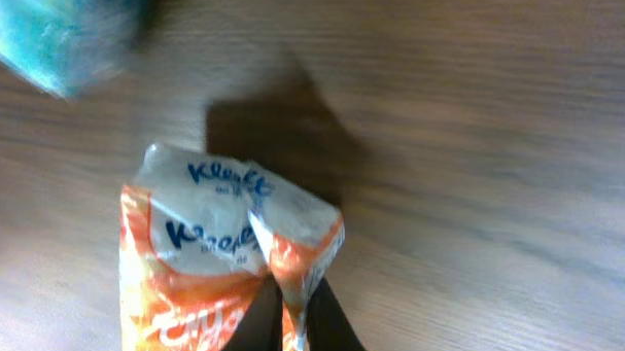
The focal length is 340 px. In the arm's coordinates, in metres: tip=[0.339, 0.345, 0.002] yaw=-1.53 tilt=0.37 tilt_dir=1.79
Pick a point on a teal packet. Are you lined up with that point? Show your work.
Teal packet: pixel (59, 32)
Where the gripper would land: (300, 276)
Gap right in the image ≈ -0.039 m
Gap up in the image ≈ 0.069 m
Image right, in the arm's axes = (cos(yaw), sin(yaw)) = (cos(-1.53), sin(-1.53)) = (0.041, -0.999)
Image up, in the arm's axes = (-sin(yaw), cos(yaw)) = (0.999, 0.041)
Move = gap right × image right + gap up × image up = -0.039 × (0.041, -0.999) + 0.069 × (0.999, 0.041) = (0.067, 0.042) m
New position = tip + move = (0.339, 0.345) + (0.067, 0.042) = (0.406, 0.387) m
Length of the move = √(0.067² + 0.042²) = 0.079 m
Lined up (within 0.02 m)? 0.079 ≥ 0.02, so no
